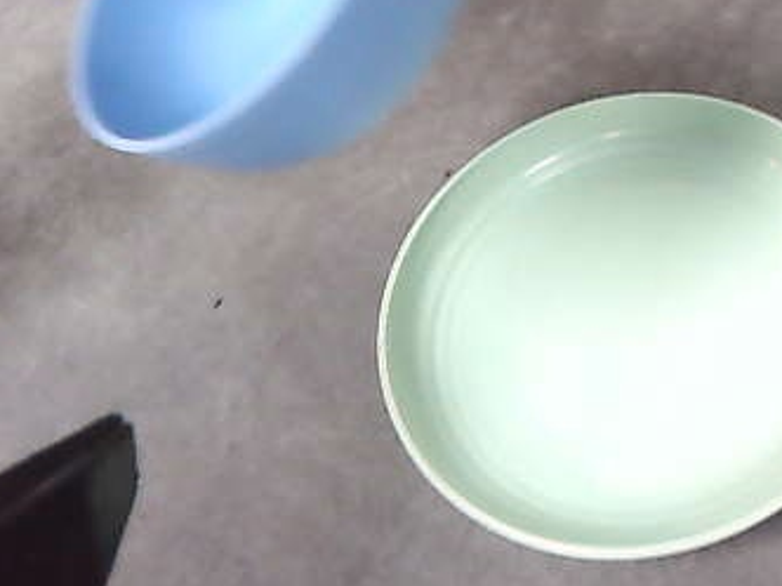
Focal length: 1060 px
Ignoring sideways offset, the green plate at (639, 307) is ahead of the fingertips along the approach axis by 27.6 centimetres.
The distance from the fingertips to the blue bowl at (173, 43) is 30.6 centimetres.
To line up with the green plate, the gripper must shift right.
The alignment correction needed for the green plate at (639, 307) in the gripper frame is 4.5 centimetres right and 12.5 centimetres down.
